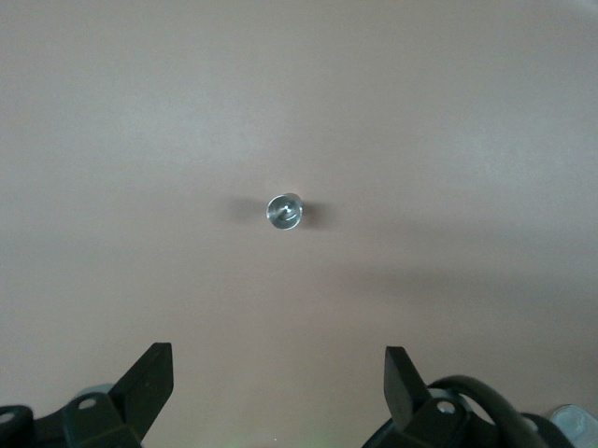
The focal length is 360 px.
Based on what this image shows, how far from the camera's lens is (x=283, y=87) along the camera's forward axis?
23.15 inches

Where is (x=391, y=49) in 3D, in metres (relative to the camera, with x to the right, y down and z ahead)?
(0.144, -0.286, 0.575)

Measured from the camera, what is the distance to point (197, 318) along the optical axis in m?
0.65

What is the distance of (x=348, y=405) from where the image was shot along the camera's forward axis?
66.9 centimetres

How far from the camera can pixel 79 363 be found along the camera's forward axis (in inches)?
26.35

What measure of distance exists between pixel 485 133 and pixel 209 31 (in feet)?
1.57

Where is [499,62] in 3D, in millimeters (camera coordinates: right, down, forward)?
(316, -266, 574)

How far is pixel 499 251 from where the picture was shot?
619 millimetres

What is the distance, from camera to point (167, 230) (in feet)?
2.06

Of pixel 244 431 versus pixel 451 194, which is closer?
pixel 451 194

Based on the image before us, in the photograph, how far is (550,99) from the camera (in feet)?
1.90

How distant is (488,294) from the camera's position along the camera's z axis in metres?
0.63

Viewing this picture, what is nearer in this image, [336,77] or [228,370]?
[336,77]

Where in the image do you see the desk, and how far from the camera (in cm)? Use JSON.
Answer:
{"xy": [467, 113], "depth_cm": 58.7}

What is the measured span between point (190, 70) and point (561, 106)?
60.6 centimetres

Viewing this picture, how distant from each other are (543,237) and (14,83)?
0.93 metres

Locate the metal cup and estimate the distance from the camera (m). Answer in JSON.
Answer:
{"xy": [284, 209], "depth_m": 0.512}

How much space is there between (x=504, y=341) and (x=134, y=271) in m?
0.67

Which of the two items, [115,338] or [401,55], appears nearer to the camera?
[401,55]
